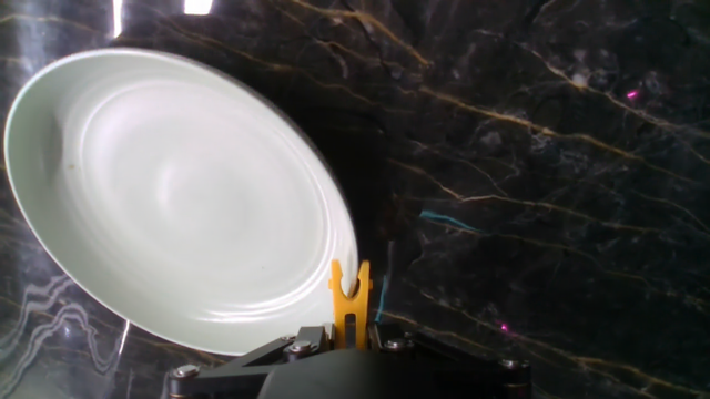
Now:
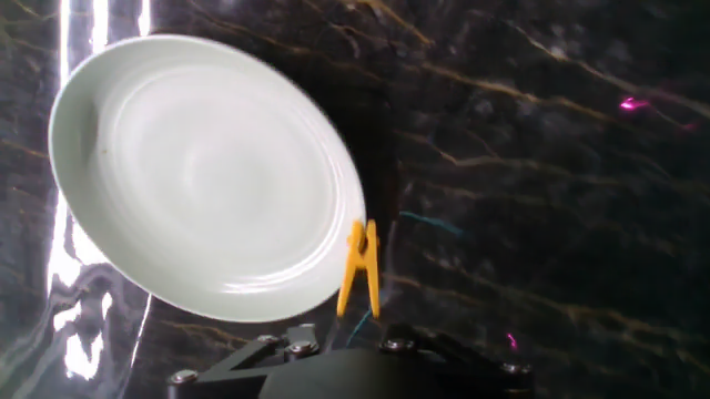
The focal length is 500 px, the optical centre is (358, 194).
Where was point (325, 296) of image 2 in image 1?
hidden
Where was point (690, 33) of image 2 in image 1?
out of view
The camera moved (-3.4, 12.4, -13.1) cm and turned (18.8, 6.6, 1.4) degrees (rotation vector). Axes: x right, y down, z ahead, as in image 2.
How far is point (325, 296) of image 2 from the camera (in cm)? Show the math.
In image 1: hidden, so can't triangulate
Depth by eye ≈ 39.2 cm
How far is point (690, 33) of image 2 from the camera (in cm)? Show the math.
In image 1: out of view, so can't triangulate
Depth by eye ≈ 33.3 cm
